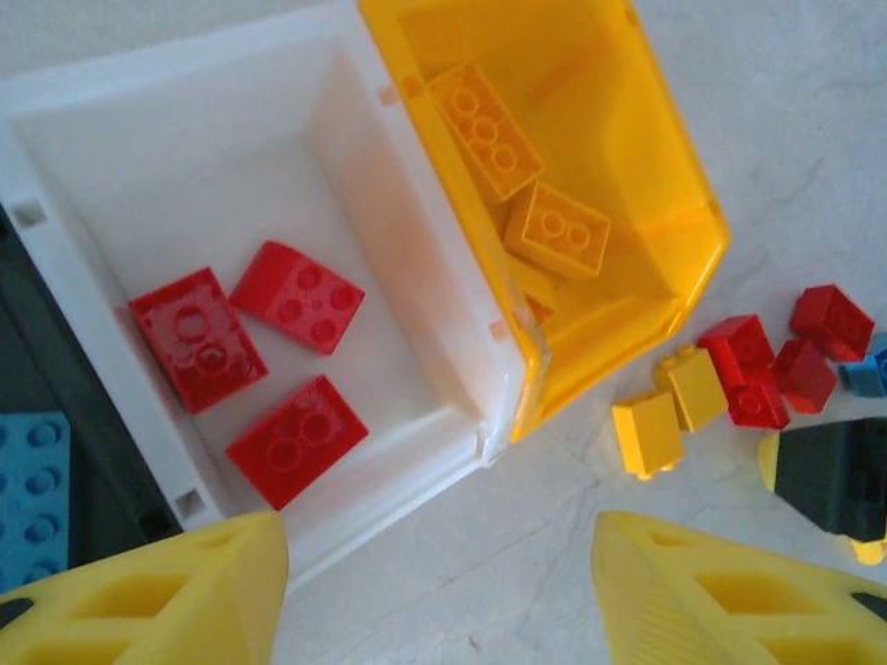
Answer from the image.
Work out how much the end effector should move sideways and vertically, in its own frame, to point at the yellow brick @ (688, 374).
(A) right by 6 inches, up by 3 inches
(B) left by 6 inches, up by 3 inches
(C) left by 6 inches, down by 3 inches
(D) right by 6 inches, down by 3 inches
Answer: (D)
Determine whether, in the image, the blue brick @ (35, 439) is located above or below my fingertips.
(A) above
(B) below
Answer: (A)
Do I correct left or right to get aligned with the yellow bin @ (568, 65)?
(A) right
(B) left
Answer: (A)
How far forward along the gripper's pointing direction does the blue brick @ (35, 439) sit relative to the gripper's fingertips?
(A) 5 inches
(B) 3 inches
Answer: (B)
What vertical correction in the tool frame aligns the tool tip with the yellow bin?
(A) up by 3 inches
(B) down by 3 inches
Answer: (A)
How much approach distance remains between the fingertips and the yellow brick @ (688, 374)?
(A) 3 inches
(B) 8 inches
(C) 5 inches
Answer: (B)
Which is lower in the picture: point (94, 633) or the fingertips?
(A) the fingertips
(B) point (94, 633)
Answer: (B)
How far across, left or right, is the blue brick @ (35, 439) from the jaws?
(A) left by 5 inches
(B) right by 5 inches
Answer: (A)
